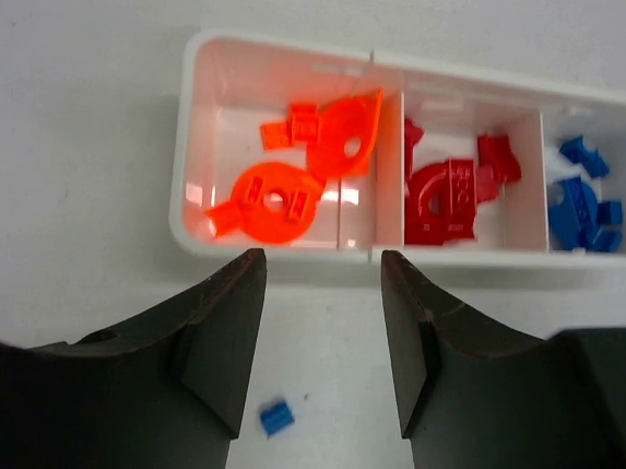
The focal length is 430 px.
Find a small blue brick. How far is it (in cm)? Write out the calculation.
Pixel: (275, 419)
Endpoints: (262, 426), (290, 410)
Size in the image = √((290 - 262)² + (426 - 410)²) = 32 px
Physical size ≈ 1.5 cm
Distance = focal length · physical size / size in the image = 430 · 1.5 / 32 = 20.2 cm
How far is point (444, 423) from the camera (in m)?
0.067
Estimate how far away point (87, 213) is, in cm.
21.5
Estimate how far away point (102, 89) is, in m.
0.226
